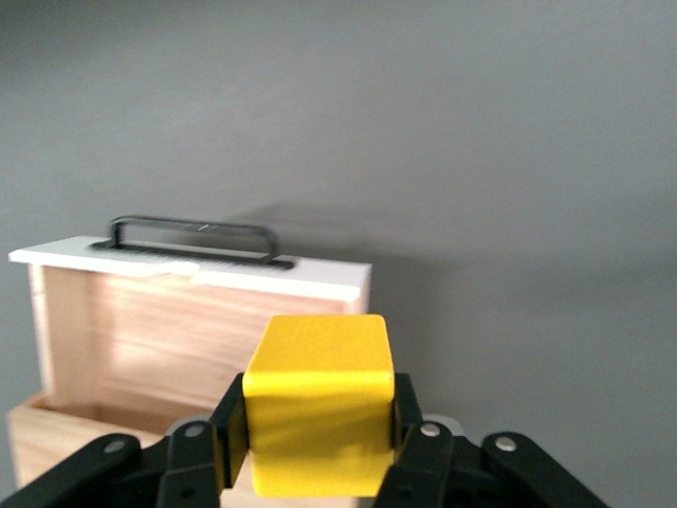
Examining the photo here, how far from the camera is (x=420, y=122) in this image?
44.4 centimetres

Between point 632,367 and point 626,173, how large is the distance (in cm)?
22.9

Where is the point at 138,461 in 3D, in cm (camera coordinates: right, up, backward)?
(-5.5, -5.6, -11.0)

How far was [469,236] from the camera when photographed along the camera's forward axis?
468 millimetres

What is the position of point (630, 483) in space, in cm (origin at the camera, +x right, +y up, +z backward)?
(36.6, -28.7, -51.3)

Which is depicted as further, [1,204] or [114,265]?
[1,204]

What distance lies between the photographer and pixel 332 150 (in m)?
0.467

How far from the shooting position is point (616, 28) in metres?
0.393

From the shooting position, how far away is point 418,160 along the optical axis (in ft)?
1.492

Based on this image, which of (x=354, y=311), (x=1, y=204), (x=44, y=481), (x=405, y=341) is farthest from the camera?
(x=1, y=204)

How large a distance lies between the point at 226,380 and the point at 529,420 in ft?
1.236

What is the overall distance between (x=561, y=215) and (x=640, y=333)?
0.169 m

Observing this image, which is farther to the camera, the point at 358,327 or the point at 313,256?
the point at 313,256

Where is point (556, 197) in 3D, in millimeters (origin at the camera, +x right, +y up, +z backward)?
(234, 63, -442)

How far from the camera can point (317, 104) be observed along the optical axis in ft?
1.496

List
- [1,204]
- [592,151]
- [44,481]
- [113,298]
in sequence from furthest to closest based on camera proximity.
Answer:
[1,204], [113,298], [592,151], [44,481]

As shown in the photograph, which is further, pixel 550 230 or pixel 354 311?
pixel 550 230

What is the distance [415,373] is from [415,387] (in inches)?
0.85

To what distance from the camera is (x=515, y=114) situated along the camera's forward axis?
427 mm

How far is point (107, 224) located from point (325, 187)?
30.2 cm

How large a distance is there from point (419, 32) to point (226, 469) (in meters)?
0.434

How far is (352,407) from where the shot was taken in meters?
0.132

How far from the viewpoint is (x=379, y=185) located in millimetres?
469
